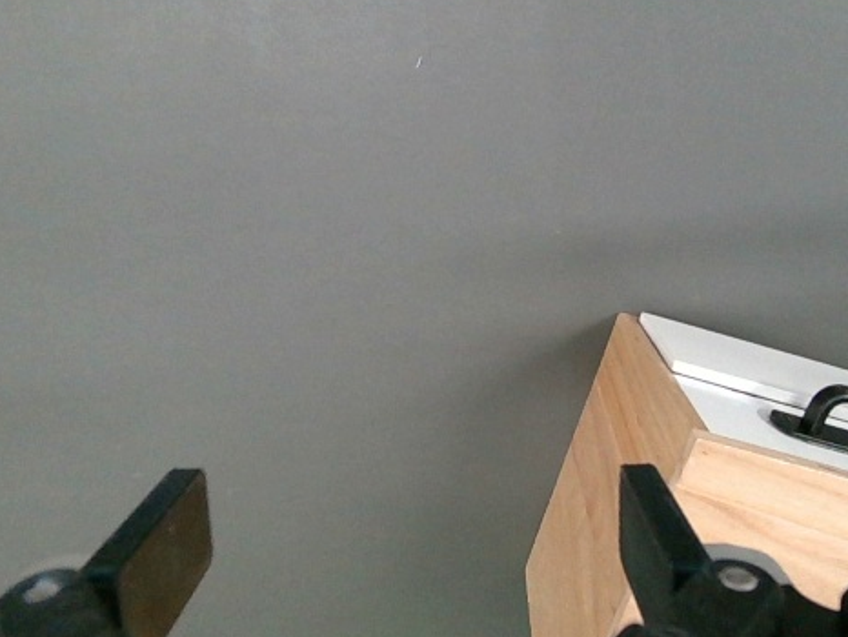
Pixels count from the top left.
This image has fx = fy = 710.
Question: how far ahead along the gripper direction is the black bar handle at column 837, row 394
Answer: About 0.252 m.

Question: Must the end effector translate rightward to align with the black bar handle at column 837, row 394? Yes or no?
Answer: Yes.

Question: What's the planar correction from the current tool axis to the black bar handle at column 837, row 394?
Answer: Right by 0.236 m, down by 0.048 m.

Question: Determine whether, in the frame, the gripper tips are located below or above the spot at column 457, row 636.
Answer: Above.

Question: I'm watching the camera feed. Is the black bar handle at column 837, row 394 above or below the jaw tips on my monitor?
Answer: Above.

